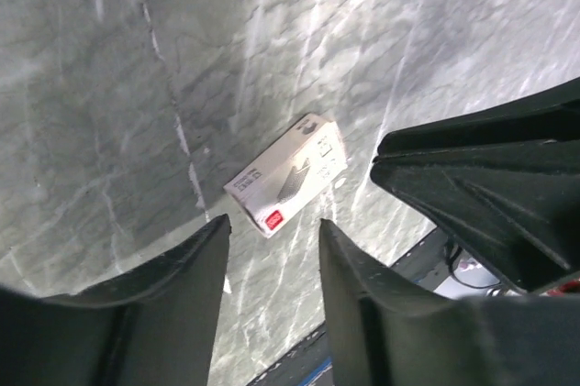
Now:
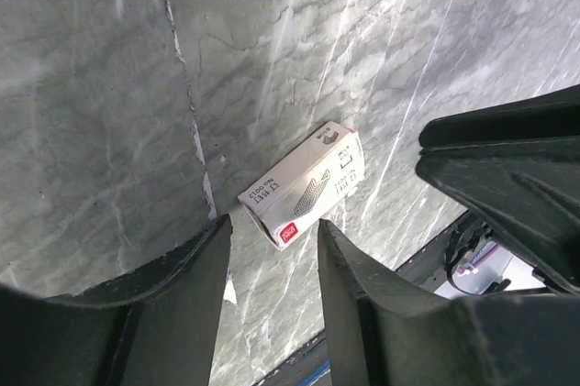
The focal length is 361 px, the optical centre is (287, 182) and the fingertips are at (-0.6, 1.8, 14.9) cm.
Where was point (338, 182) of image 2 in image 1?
[320, 170]
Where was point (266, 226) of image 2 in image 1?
[251, 213]
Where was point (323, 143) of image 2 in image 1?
[303, 133]
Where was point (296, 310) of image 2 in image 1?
[293, 302]
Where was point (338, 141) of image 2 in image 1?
[316, 131]
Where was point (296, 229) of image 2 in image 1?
[282, 217]
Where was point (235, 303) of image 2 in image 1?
[229, 293]
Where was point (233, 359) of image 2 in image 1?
[232, 351]
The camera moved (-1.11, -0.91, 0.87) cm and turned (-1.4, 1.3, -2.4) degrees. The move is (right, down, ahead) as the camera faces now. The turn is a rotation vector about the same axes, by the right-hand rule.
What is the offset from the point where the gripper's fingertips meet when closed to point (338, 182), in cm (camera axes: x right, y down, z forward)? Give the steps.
Match in image 1: (320, 170)
Lens distortion: small
Without the rotation = (320, 170) rotated by (1.4, -1.3, 2.4) degrees = (312, 162)
Disparity in x = 312 − 338 = -26 px
Pixels from centre = 312 − 287 = 25 px
Depth = (focal length × move right − pixels from centre × move ahead) ÷ disparity = (361 × (-1.11) − 25 × 0.87) ÷ (-26) = (-400.71 − 21.75) ÷ (-26) = -422.46 ÷ (-26) = 16.2 cm
Right of the camera = (x − centre x) × depth ÷ focal length = (338 − 287) × 16.2 ÷ 361 = 2.3 cm
Down from the camera = (y − centre y) × depth ÷ focal length = (182 − 182) × 16.2 ÷ 361 = 0.0 cm
Offset = (right, down, depth) − fingertips = (2.3, 0.0, 16.2) − (-0.6, 1.8, 14.9) = (2.9, -1.8, 1.3) cm
If I closed now, would that point be between the fingertips? no
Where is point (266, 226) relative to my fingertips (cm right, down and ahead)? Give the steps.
Match in image 1: (251, 213)
Lens distortion: small
Without the rotation = (251, 213) rotated by (1.4, -1.3, 2.4) degrees = (242, 202)
Disparity in x = 242 − 266 = -24 px
Pixels from centre = 242 − 287 = -45 px
Depth = (focal length × move right − pixels from centre × move ahead) ÷ disparity = (361 × (-1.11) − (-45) × 0.87) ÷ (-24) = (-400.71 − (-39.15)) ÷ (-24) = -361.56 ÷ (-24) = 15.1 cm
Right of the camera = (x − centre x) × depth ÷ focal length = (266 − 287) × 15.1 ÷ 361 = -0.9 cm
Down from the camera = (y − centre y) × depth ÷ focal length = (226 − 182) × 15.1 ÷ 361 = 1.8 cm
Offset = (right, down, depth) − fingertips = (-0.9, 1.8, 15.1) − (-0.6, 1.8, 14.9) = (-0.3, 0.0, 0.2) cm
If I closed now, would that point be between the fingertips? yes
